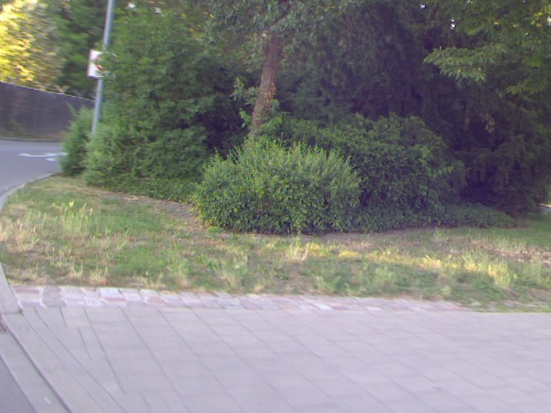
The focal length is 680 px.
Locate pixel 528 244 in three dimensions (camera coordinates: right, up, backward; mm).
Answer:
(4914, -733, -12873)

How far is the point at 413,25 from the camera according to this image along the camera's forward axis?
17.7 metres

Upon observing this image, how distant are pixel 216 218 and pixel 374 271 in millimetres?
2913

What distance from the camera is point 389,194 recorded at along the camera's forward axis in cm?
1290

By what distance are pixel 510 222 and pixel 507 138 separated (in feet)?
7.60

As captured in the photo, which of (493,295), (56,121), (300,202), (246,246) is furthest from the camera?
(56,121)

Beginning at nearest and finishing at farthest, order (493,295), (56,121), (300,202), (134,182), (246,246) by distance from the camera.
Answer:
1. (493,295)
2. (246,246)
3. (300,202)
4. (134,182)
5. (56,121)

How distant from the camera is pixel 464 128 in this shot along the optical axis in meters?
17.2

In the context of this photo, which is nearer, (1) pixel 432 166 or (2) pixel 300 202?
(2) pixel 300 202

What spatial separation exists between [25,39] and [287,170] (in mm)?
28778

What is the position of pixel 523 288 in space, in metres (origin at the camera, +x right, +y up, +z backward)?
(3.26, -1.05, -8.78)

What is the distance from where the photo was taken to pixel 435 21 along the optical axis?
57.6ft

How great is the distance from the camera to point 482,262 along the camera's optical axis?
10134 mm

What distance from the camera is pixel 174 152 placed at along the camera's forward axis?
46.2 feet

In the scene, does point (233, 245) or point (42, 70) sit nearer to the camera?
point (233, 245)

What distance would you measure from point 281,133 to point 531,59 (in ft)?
16.0

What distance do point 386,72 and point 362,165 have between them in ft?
18.1

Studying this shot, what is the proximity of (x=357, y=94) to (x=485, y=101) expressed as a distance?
3.21 m

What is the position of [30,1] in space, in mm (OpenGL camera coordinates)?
(-12637, 10315, -36341)

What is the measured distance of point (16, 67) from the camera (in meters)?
36.8

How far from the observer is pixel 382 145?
42.9 ft

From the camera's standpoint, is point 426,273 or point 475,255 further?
point 475,255

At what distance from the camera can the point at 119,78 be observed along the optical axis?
14.8 metres
